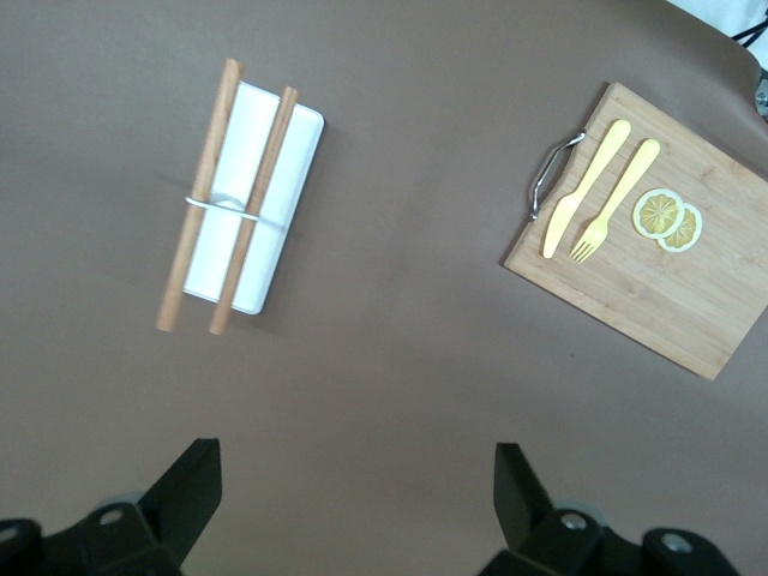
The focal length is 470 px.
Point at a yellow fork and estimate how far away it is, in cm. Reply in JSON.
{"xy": [595, 233], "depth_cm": 54.6}
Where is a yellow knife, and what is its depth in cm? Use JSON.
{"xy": [619, 129], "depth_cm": 52.5}
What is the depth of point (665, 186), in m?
0.549
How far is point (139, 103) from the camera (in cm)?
49.4
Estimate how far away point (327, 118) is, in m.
0.512
